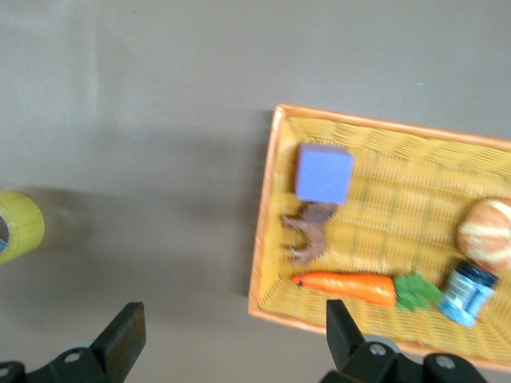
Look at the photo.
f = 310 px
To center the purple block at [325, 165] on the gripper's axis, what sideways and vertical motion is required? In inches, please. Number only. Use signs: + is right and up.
3.7, 2.7
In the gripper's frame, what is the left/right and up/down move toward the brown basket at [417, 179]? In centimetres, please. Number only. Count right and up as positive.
23.4, 4.7
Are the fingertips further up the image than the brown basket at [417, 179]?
no
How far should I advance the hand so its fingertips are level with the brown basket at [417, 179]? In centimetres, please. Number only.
26.3
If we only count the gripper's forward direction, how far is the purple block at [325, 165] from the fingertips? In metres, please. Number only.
0.211
